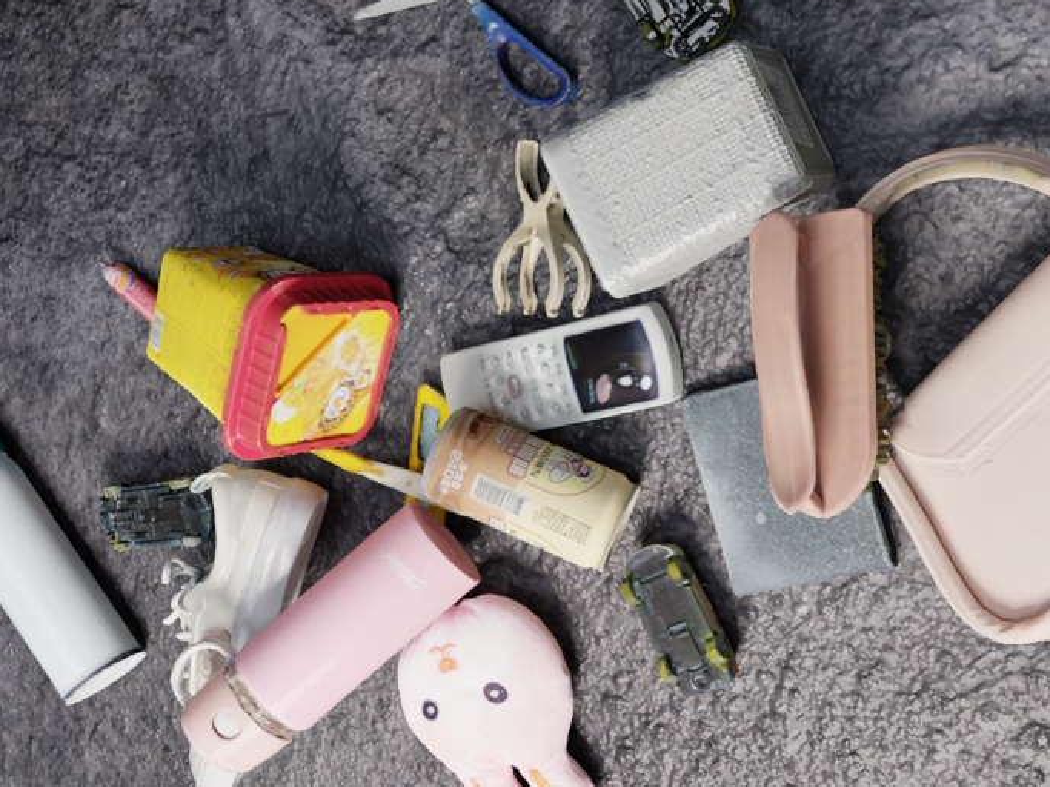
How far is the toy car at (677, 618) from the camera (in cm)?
81.2
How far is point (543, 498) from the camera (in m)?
0.784
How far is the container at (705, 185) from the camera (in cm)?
71.9
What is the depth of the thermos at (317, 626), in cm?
86.5
